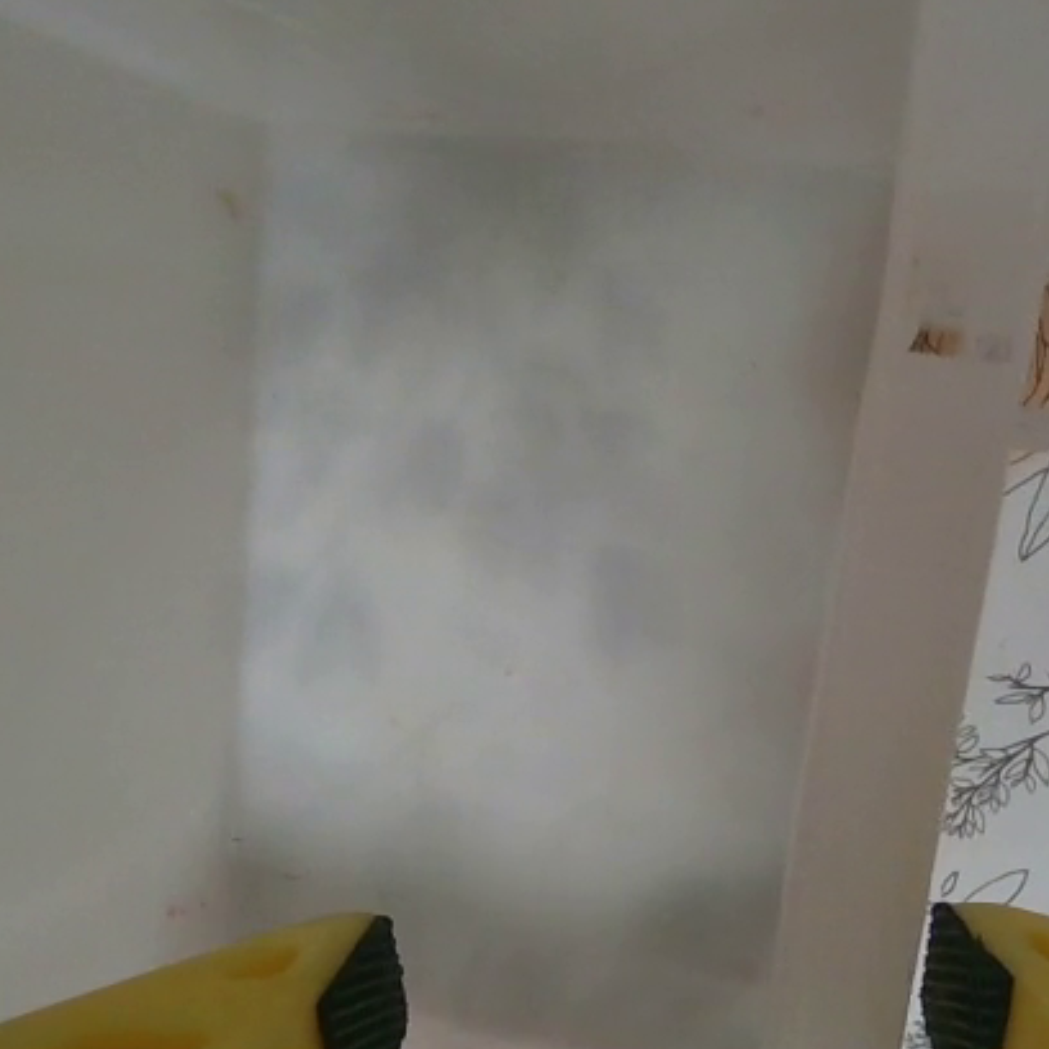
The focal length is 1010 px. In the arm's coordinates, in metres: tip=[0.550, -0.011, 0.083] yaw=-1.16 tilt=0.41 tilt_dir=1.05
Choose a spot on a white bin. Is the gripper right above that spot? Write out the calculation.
White bin: at (502, 263)
Spot straight below the gripper: (761, 758)
Error right in the image ~ -0.039 m
Error up in the image ~ 0.077 m
Image right, in the arm's axes = (cos(yaw), sin(yaw)) = (cos(-1.16), sin(-1.16)) = (0.399, -0.917)
Image up, in the arm's axes = (-sin(yaw), cos(yaw)) = (0.917, 0.399)
Move = error right * image right + error up * image up = -0.039 * (0.399, -0.917) + 0.077 * (0.917, 0.399) = (0.055, 0.066) m
New position = tip + move = (0.550, -0.011) + (0.055, 0.066) = (0.605, 0.055) m
Distance to move = sqrt(0.055**2 + 0.066**2) = 0.086 m
Lined up (within 0.02 m)? 0.086 >= 0.02, so no
